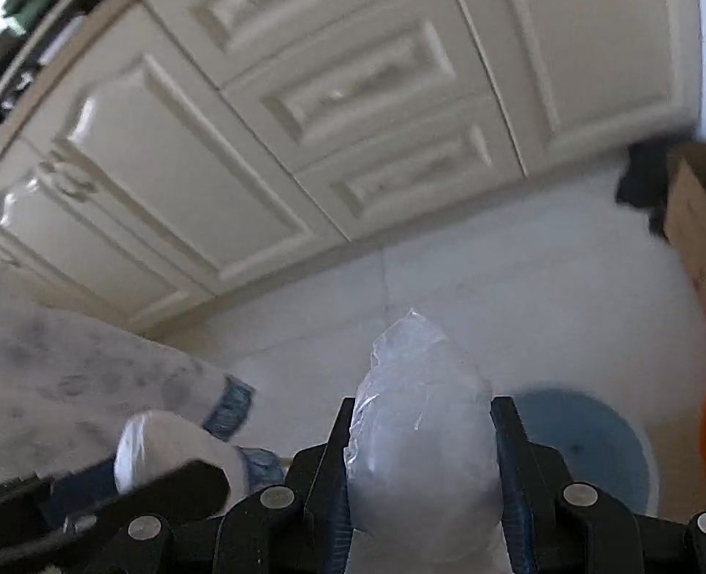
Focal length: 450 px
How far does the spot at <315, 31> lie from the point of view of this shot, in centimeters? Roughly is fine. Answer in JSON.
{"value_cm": 58}

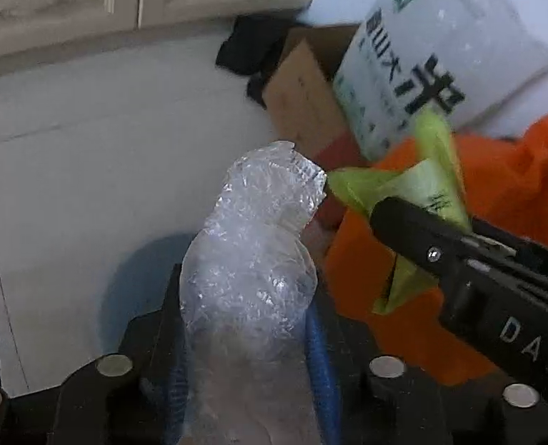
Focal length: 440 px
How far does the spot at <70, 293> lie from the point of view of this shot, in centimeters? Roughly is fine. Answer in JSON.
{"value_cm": 72}

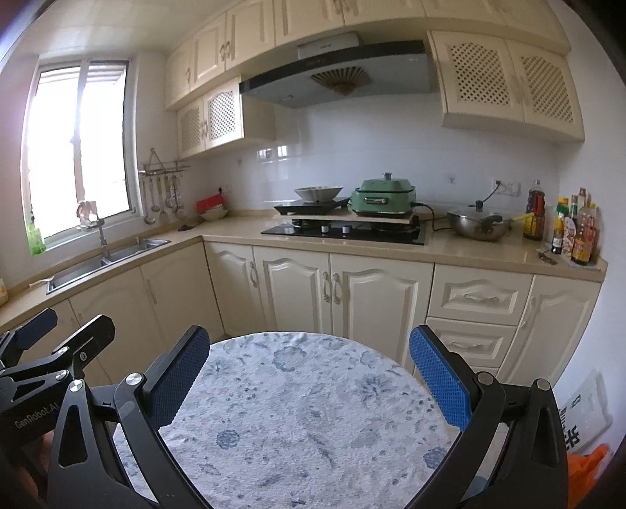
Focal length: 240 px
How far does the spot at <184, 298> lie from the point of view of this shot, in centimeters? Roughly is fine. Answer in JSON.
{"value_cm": 122}

